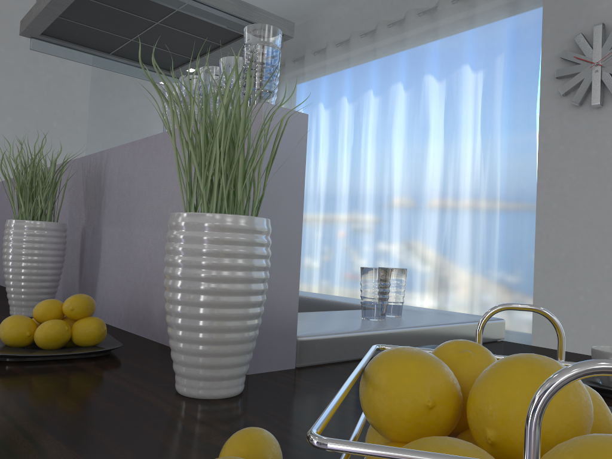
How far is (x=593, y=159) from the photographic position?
10.5ft

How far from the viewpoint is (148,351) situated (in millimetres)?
1002

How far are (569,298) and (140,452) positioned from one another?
3.27 m

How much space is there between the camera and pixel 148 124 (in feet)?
17.2

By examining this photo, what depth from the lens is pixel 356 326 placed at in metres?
1.08

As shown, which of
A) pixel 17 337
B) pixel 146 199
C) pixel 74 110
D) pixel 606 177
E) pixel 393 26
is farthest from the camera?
pixel 393 26

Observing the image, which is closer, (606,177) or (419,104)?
(606,177)

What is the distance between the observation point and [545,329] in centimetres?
335

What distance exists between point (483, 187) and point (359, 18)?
2.22m

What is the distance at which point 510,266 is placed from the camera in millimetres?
3598

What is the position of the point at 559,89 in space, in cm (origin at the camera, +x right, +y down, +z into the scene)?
(160, -88, 333)

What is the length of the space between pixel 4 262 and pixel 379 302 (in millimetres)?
946

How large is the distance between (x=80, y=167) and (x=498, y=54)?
10.7 ft

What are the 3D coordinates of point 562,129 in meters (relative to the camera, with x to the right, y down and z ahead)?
(1.62, -0.63, 3.35)

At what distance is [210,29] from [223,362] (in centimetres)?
204

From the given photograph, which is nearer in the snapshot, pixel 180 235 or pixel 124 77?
pixel 180 235

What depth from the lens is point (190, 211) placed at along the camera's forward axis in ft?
2.37

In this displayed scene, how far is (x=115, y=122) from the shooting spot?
502 centimetres

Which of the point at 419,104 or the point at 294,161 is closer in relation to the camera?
the point at 294,161

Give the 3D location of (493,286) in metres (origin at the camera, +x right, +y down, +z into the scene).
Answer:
(1.33, 0.40, 3.76)

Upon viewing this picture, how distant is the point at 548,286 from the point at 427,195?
47.9 inches

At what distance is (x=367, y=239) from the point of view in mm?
4640

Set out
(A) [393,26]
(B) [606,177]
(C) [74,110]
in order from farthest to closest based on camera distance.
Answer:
1. (A) [393,26]
2. (C) [74,110]
3. (B) [606,177]
